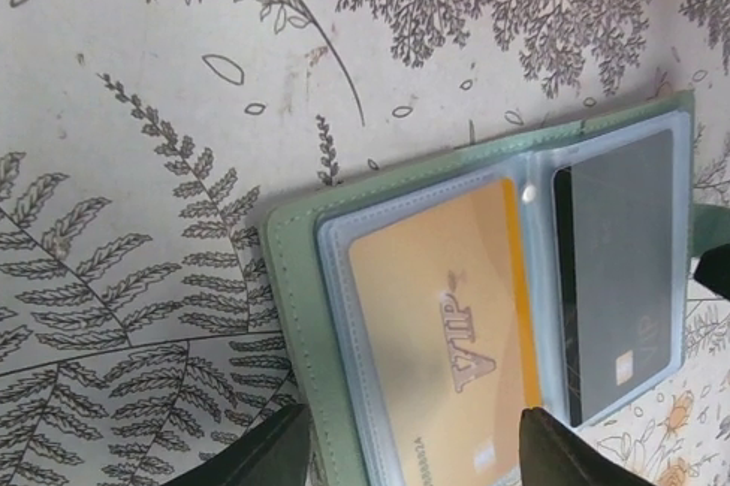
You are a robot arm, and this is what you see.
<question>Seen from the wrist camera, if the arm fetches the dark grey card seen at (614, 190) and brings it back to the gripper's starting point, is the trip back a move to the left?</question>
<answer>yes</answer>
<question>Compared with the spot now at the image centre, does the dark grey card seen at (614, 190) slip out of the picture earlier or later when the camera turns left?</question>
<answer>earlier</answer>
